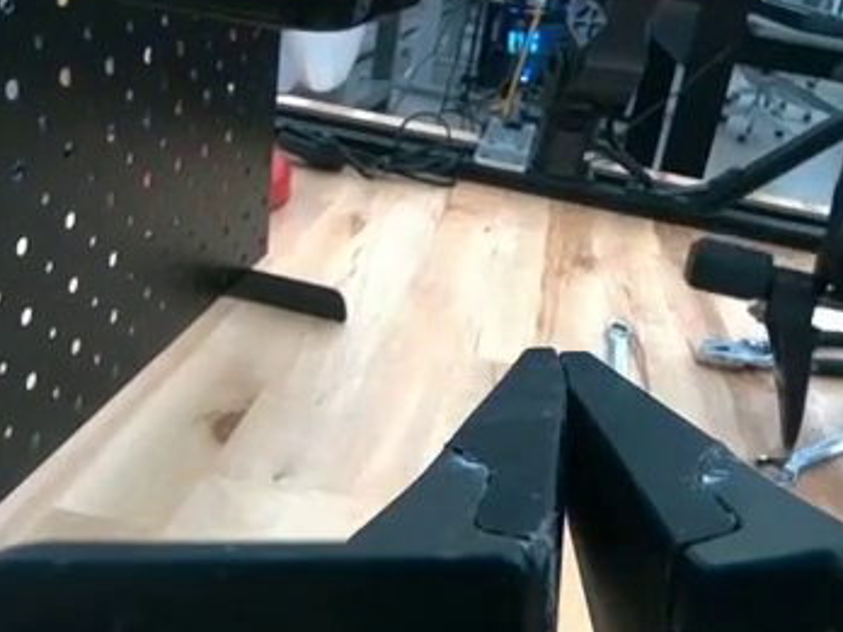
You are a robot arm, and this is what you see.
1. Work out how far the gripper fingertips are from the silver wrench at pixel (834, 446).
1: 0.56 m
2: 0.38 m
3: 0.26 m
2
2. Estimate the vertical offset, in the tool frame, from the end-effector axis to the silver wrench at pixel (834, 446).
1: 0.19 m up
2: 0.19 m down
2
